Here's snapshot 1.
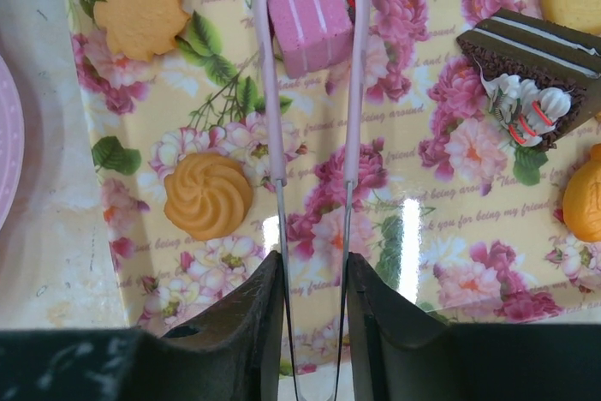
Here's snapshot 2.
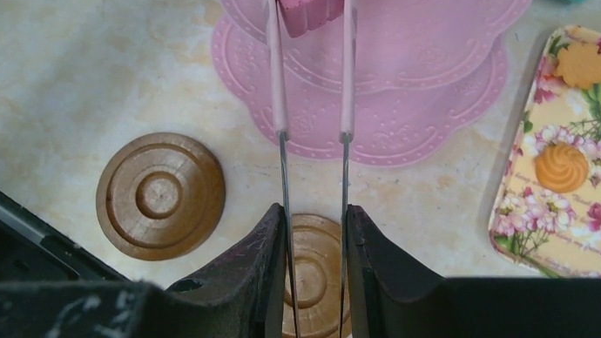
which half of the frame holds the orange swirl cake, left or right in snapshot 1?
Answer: Left
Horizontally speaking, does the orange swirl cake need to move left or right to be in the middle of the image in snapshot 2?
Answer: Left
